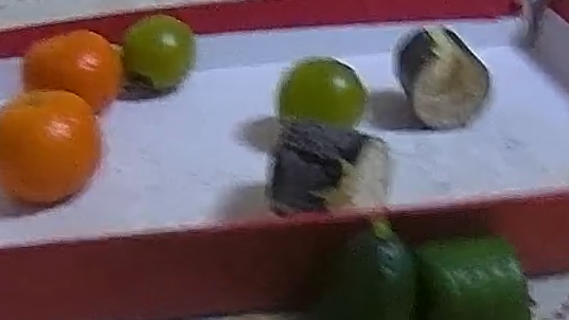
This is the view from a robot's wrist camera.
Question: If this photo were mirrored side-to-side, on which side of centre would the green round fruit at column 158, row 49 be: left or right?
[A] right
[B] left
Answer: A

Question: To turn away from the red tray at column 181, row 245, should the wrist camera pan right or left?
[A] right
[B] left
Answer: A

